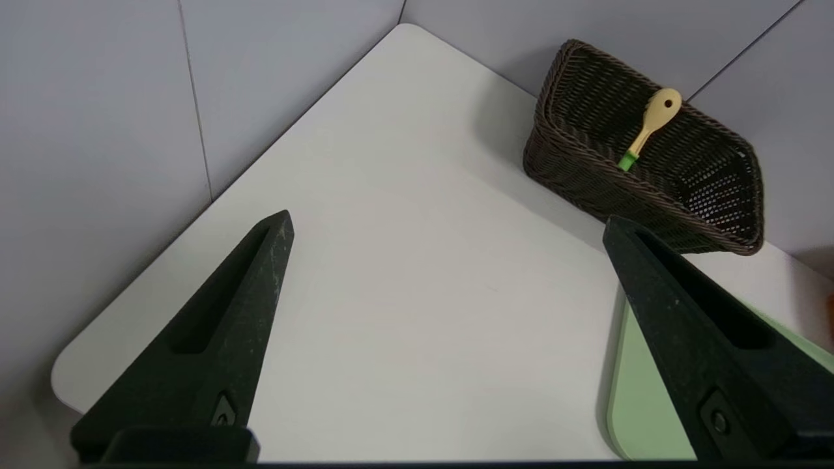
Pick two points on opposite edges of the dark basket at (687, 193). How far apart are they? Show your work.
Real span ≈ 29.8 cm
Edges: (539, 97), (763, 236)
Span in the image = sqrt((763 - 539)^2 + (236 - 97)^2) = 264 px
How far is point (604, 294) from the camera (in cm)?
48.3
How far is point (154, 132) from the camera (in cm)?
28.1
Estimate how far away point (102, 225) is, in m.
0.285
